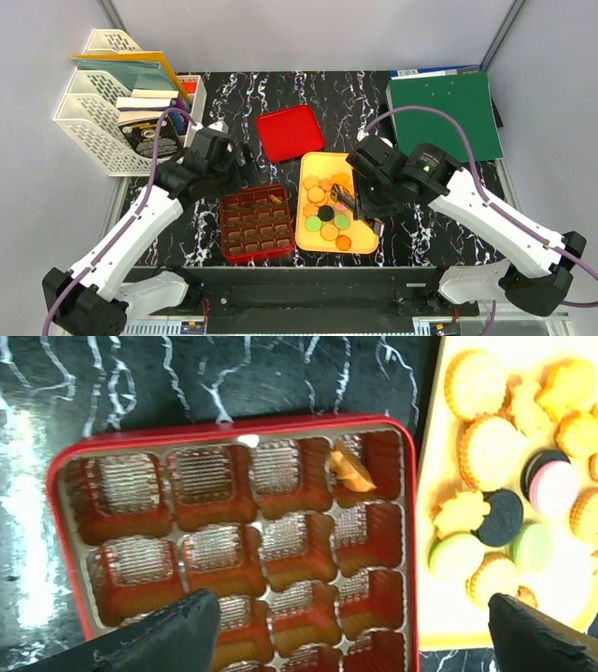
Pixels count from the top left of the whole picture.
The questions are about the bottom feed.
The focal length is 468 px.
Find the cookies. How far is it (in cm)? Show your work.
Position in the image: (504, 451)
Opposite edges: (466, 483), (513, 425)
Size in the image = √((513 - 466)² + (483 - 425)²) = 75 px
Real size ≈ 5.1 cm
Depth = focal length × real size / size in the image = 468 × 5.1 / 75 = 31.8 cm
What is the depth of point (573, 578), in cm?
42.6
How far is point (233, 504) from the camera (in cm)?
27.3
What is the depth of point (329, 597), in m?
0.295
